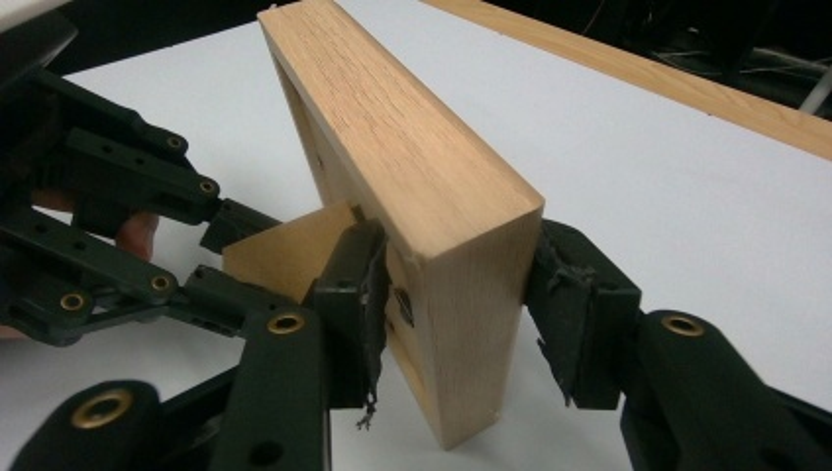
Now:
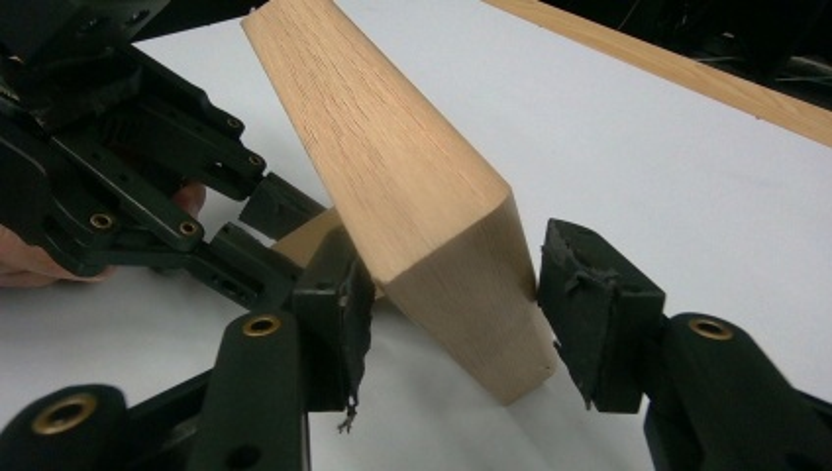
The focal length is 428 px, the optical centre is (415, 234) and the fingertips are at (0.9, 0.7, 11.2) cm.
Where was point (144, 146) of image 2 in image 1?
[80, 185]
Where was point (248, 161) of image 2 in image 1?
[199, 189]
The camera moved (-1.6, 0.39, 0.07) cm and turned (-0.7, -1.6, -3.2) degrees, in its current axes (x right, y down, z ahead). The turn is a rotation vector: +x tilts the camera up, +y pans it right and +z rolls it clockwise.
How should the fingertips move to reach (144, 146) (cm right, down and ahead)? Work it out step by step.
In image 1: (80, 185)
Lens distortion: small
Without the rotation = (80, 185) rotated by (0.7, 1.6, 3.2) degrees = (102, 163)
Shift in x = 102 - 144 = -42 px
Pixels from centre = 102 - 415 = -313 px
Depth = (focal length · move right - pixels from centre · move ahead) / shift = (428 · (-1.6) - (-313) · 0.07) / (-42) = (-684.8 - (-21.91)) / (-42) = -662.89 / (-42) = 15.8 cm
Right of the camera = (x - centre x) · depth / focal length = (144 - 415) · 15.8 / 428 = -10.0 cm
Down from the camera = (y - centre y) · depth / focal length = (146 - 234) · 15.8 / 428 = -3.2 cm
Offset = (right, down, depth) - fingertips = (-10.0, -3.2, 15.8) - (0.9, 0.7, 11.2) = (-10.9, -3.9, 4.6) cm
Would closing now pinch that exact spot? no
